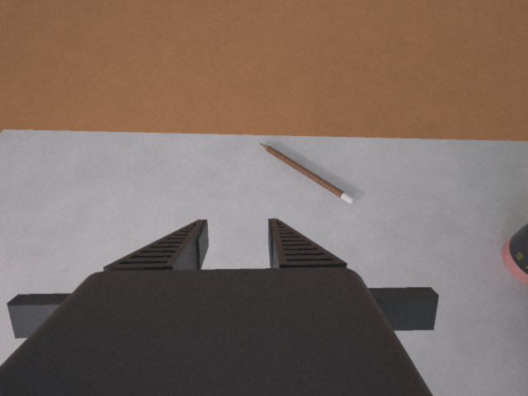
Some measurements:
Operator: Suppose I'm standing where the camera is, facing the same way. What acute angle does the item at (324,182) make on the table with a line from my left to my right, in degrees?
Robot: 43
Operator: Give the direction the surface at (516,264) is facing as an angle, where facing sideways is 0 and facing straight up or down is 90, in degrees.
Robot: 1
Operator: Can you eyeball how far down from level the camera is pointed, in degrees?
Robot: 56
